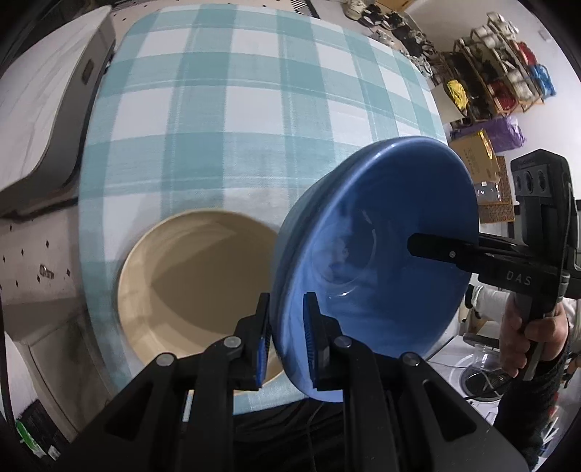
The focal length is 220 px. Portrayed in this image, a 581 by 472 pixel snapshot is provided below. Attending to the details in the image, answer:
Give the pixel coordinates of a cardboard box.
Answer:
(476, 153)

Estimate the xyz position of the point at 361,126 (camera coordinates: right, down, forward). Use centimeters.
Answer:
(11.5, -18.3, 31.0)

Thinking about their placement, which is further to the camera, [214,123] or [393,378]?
[214,123]

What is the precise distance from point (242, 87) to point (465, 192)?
28.6 cm

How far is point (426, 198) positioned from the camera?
146mm

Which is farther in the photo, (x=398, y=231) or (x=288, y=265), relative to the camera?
(x=398, y=231)

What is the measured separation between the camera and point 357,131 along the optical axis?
0.306m

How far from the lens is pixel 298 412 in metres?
0.279

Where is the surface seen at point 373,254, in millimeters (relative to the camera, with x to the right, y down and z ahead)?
(71, 11, 177)

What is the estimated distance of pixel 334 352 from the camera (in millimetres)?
73

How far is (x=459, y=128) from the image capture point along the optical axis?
1116 millimetres

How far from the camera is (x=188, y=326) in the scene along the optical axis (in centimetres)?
21.7

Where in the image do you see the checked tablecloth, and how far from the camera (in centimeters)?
(254, 108), 25.2 centimeters

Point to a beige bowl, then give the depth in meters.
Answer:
[196,283], 0.220 meters

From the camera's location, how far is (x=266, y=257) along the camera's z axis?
0.776ft

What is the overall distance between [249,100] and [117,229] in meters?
0.228

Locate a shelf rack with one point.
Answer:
(508, 73)

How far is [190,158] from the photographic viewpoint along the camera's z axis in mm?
226

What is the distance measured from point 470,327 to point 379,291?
5.875ft

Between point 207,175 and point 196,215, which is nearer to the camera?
point 196,215

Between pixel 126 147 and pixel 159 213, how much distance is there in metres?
0.098
